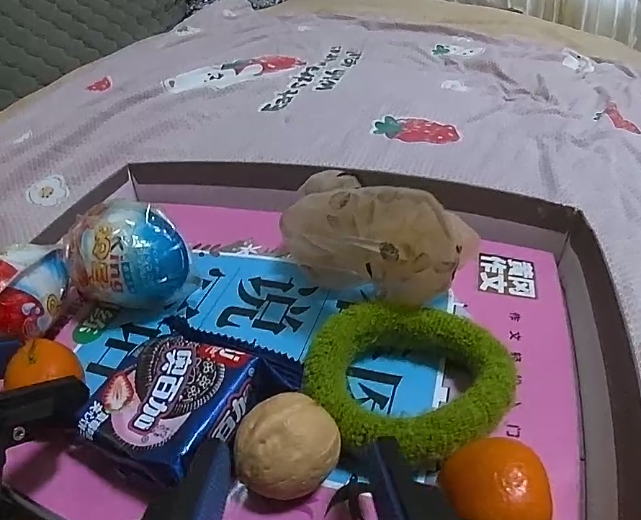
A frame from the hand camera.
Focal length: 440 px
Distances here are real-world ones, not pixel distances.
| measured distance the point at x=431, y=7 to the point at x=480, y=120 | 97 cm |
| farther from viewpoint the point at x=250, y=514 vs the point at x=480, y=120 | the point at x=480, y=120 |
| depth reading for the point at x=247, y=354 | 15 cm |
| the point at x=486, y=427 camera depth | 13 cm |
